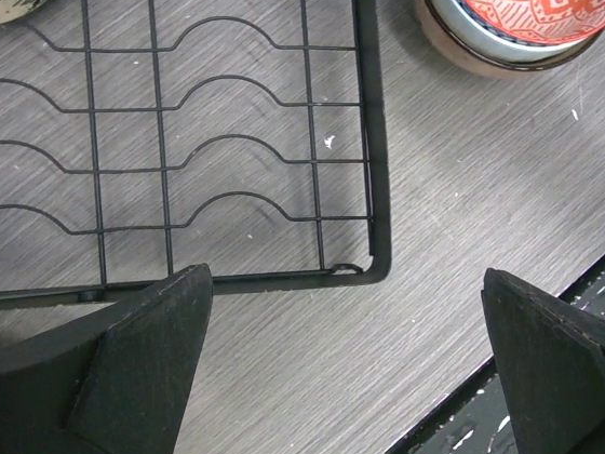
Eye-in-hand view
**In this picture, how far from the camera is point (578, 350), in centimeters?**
8.1 cm.

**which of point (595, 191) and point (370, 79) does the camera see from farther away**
Point (595, 191).

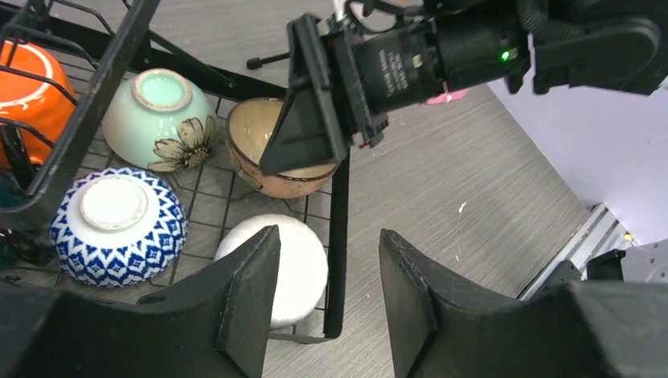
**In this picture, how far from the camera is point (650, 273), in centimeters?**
37.0 cm.

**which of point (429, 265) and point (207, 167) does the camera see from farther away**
Point (207, 167).

